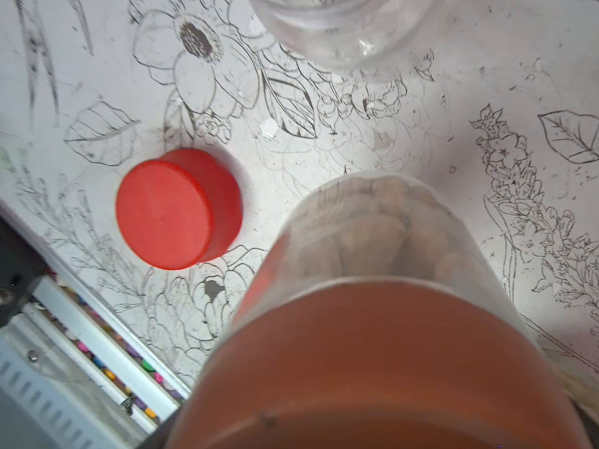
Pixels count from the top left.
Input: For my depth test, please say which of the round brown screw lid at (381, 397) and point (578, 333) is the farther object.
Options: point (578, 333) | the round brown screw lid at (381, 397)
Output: point (578, 333)
